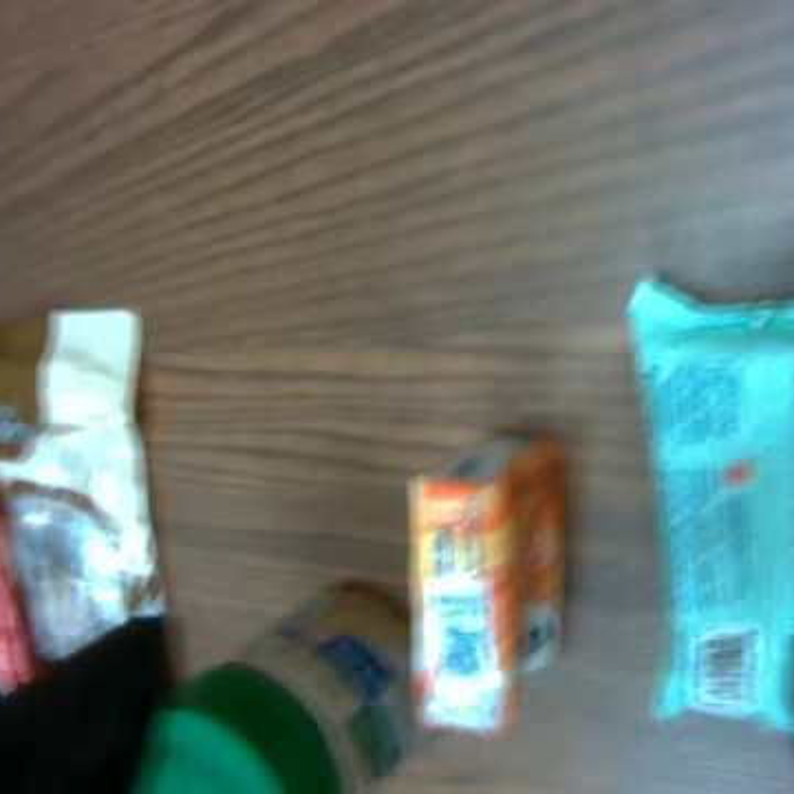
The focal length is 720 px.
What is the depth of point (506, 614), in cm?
19.1
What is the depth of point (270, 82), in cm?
24.5
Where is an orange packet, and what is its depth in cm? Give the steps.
Position in the image: (486, 506)
Edge pixels: (487, 444), (487, 733)
Size in the image = 733 - 444 = 289 px
True size ≈ 7.9 cm
Depth = focal length · true size / size in the image = 720 · 7.9 / 289 = 19.7 cm
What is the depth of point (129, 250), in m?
0.289
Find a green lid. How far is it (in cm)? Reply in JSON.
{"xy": [237, 739], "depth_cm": 19.3}
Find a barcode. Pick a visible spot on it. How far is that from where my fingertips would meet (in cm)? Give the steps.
Where the fingertips would meet: at (486, 656), depth ≈ 9.5 cm
Barcode: at (726, 649), depth ≈ 19.1 cm
Ahead = object depth - fingertip depth = 19.1 - 9.5 = 9.6 cm
Right of the fingertips ≈ 6.4 cm
Down from the fingertips ≈ 3.4 cm
Straight-line distance = √(ahead² + right² + down²) = √(9.6² + 6.4² + 3.4²) = 12.0 cm
